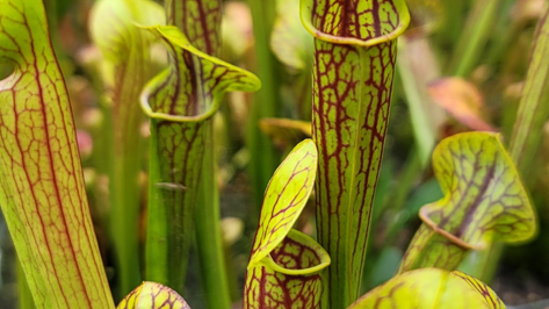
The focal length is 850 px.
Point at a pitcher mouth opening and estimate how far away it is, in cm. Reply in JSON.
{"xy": [355, 38], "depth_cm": 29.7}
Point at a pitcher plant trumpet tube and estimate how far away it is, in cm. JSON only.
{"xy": [64, 243], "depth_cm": 30.1}
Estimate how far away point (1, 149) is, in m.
0.29
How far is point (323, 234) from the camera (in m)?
0.32
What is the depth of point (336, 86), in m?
0.30
